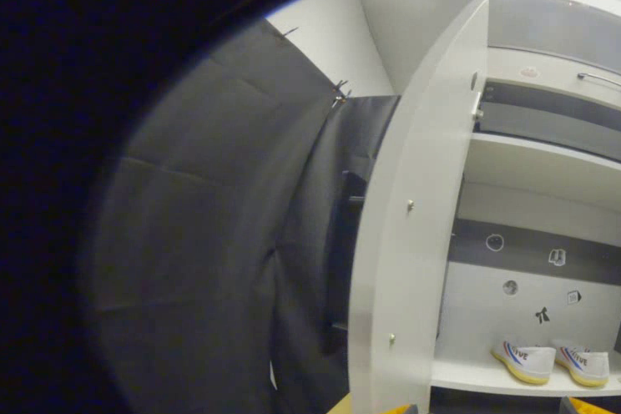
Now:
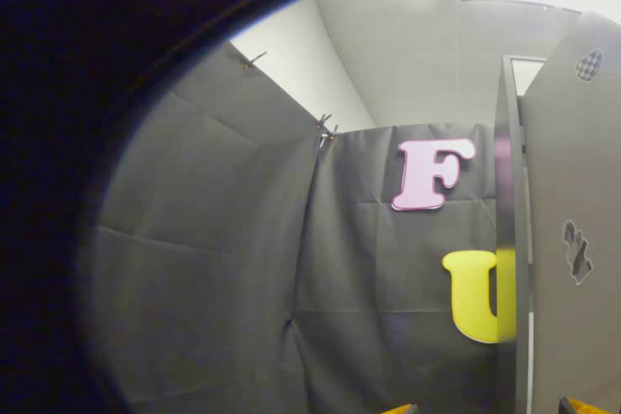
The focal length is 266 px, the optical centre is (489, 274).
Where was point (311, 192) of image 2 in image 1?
[316, 145]
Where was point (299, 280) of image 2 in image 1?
[290, 216]
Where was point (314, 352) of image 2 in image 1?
[288, 278]
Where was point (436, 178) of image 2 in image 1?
hidden
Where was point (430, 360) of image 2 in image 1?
hidden
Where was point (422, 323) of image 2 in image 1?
hidden
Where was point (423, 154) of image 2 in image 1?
hidden
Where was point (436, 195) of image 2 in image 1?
hidden
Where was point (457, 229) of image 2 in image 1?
hidden
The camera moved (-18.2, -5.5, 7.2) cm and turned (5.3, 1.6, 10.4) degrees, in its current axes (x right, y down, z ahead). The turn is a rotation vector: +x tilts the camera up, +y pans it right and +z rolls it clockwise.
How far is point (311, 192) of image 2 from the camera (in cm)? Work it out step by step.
Same point in image 1: (316, 145)
Lens distortion: too large to triangulate
Depth by eye ≈ 69.5 cm
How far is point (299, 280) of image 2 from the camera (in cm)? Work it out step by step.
Same point in image 1: (290, 216)
Lens distortion: too large to triangulate
Depth by eye ≈ 67.7 cm
